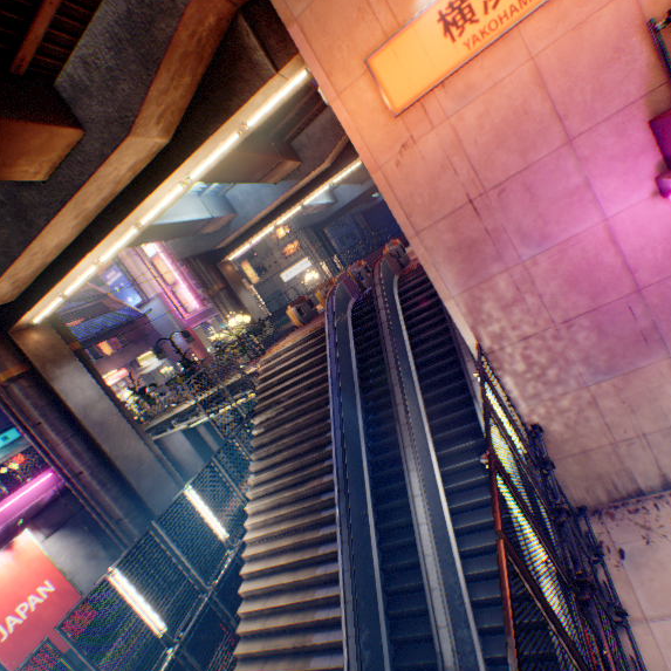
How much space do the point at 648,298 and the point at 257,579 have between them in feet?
37.9

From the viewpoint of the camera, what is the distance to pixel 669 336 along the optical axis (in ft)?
22.4

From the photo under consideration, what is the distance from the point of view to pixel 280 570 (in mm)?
10264

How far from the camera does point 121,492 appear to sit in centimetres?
1631

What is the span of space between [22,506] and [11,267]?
1008 centimetres

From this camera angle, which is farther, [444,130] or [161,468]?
[161,468]

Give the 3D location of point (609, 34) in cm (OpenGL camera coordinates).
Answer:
(429, 471, -560)

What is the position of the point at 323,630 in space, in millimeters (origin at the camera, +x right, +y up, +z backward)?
(-243, -6773, -8730)

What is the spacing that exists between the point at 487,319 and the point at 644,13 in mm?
5308

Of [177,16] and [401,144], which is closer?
[401,144]

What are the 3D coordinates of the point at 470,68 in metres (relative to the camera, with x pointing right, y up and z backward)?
(2.34, 4.62, -6.31)

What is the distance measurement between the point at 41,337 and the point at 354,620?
16.1m

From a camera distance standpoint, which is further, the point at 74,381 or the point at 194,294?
the point at 194,294

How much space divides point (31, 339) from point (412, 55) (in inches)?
680

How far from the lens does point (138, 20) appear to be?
26.5 feet

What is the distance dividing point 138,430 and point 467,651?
1629cm

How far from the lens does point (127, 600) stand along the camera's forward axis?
870cm

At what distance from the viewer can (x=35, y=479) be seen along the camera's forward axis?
16.4 meters

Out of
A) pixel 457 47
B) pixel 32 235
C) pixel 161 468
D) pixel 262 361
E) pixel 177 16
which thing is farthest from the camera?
pixel 161 468

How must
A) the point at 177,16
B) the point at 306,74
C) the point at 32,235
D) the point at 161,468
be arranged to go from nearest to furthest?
the point at 177,16
the point at 306,74
the point at 32,235
the point at 161,468

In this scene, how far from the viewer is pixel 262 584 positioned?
10179mm

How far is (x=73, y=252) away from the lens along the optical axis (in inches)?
505

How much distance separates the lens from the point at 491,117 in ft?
21.2
